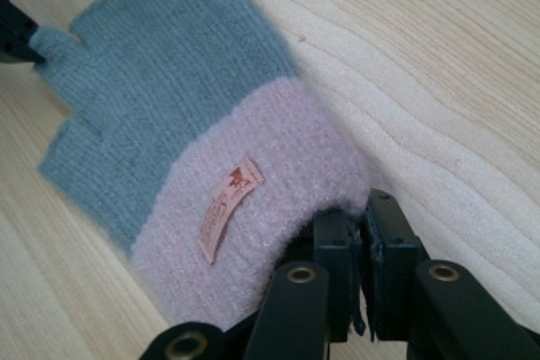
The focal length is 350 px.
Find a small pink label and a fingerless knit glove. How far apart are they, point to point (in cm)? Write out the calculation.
Small pink label: pixel (243, 180), depth ≈ 10.3 cm
Fingerless knit glove: pixel (171, 71), depth ≈ 14.9 cm
Offset across the image ≈ 6.4 cm
Depth offset = 14.9 − 10.3 = 4.6 cm
Total distance = √(offset across the image² + depth offset²) = √(6.4² + 4.6²) = 7.9 cm
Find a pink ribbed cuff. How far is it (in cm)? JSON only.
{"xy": [278, 132], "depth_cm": 11.6}
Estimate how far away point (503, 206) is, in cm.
13.9
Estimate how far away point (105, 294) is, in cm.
13.7
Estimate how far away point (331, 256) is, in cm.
7.7
